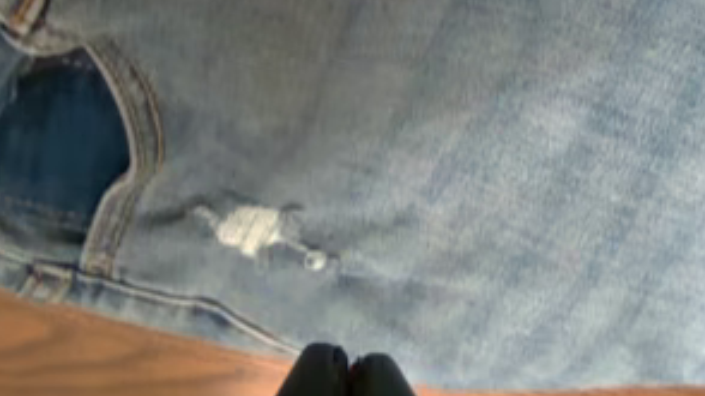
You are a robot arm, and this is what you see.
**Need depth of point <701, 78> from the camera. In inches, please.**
roughly 8.0 in

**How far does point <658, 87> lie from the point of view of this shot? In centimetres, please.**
roughly 20.7 cm

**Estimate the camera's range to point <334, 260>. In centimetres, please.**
roughly 24.8 cm

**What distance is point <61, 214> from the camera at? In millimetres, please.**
roughly 240 mm

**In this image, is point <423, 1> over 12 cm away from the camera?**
yep

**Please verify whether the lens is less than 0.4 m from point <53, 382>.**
yep

